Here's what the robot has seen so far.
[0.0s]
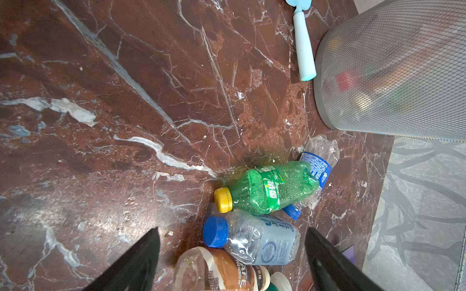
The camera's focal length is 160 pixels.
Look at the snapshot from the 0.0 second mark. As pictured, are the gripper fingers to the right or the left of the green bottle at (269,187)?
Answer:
left
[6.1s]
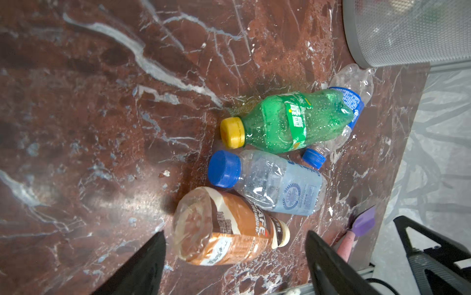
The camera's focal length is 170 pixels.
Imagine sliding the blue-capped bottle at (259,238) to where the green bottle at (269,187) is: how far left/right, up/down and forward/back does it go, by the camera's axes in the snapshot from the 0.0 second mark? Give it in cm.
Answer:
right by 1.4 centimeters, up by 6.1 centimeters and forward by 0.6 centimeters
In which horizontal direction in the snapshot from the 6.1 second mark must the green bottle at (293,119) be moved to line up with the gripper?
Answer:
left
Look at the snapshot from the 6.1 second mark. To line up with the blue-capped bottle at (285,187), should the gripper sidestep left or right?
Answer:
right
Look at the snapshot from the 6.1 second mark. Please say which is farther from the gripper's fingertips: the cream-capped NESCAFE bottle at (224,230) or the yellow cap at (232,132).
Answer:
the yellow cap
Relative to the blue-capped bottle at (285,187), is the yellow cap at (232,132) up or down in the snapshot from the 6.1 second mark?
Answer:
up
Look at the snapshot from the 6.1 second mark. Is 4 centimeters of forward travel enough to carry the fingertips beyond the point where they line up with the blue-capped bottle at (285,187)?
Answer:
no
